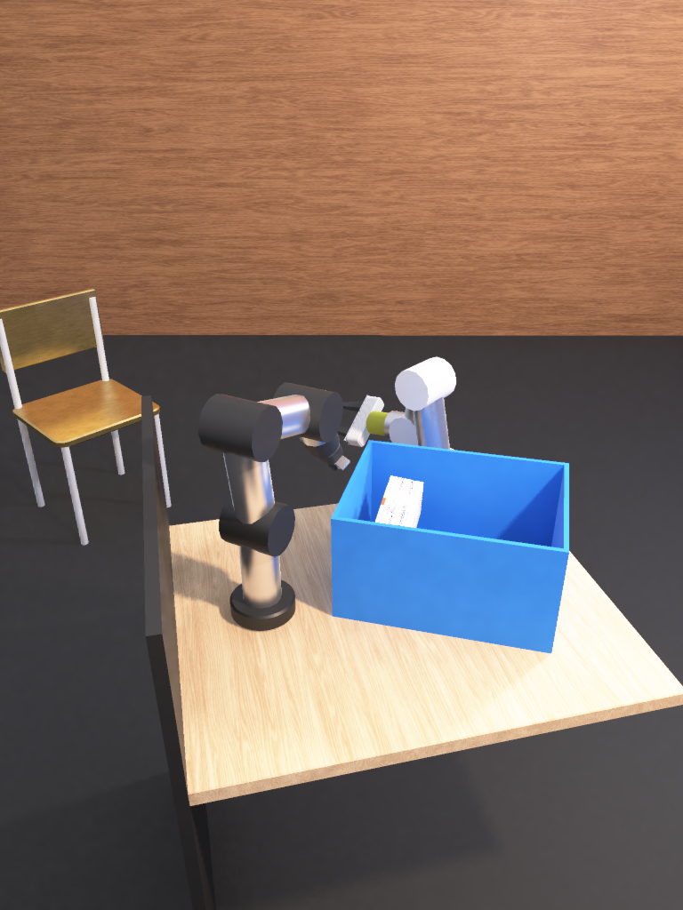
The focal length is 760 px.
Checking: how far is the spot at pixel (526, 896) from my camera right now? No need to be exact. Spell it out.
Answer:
one hundred seventy-six centimetres
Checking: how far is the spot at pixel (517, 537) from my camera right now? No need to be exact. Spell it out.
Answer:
one hundred fifty-nine centimetres
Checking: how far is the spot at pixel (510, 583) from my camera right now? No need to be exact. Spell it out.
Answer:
one hundred twenty-nine centimetres
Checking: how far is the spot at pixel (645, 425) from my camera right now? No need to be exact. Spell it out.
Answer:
three hundred eighty-five centimetres
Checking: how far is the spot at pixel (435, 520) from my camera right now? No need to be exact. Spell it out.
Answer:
one hundred sixty-two centimetres
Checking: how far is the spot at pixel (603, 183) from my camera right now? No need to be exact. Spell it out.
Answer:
four hundred fifty-one centimetres
